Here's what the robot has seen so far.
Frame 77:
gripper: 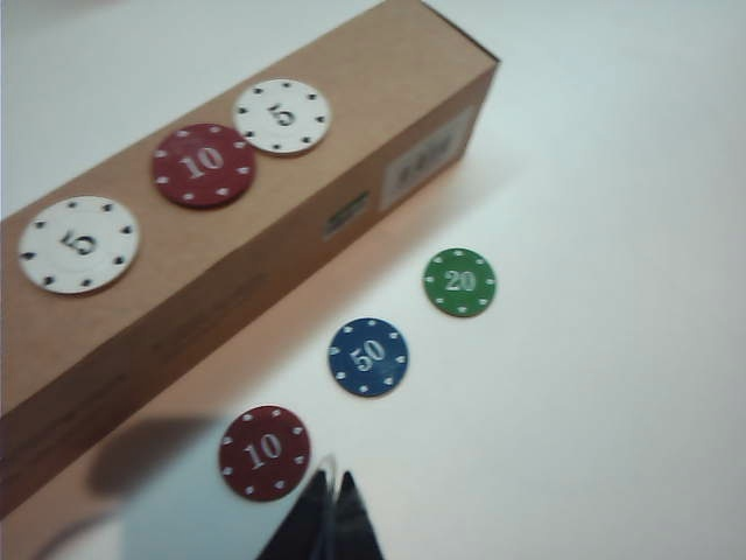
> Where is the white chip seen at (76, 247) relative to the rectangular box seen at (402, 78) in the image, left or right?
left
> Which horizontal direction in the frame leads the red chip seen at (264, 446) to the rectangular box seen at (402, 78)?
right
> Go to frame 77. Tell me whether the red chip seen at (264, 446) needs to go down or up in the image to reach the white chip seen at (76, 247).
up
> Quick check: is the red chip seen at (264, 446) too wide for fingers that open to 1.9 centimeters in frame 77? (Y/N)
Y
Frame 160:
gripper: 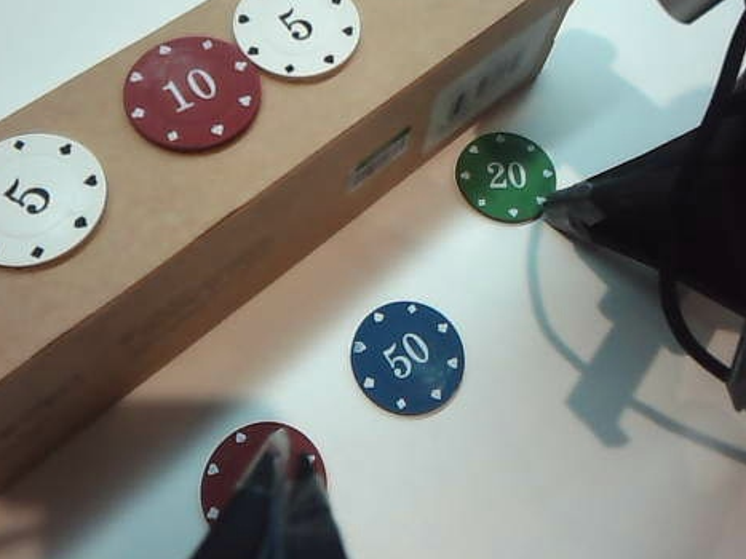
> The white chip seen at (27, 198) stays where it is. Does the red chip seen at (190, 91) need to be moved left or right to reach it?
left
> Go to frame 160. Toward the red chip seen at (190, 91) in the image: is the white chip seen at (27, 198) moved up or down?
up
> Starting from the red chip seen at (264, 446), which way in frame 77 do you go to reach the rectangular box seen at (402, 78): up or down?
up
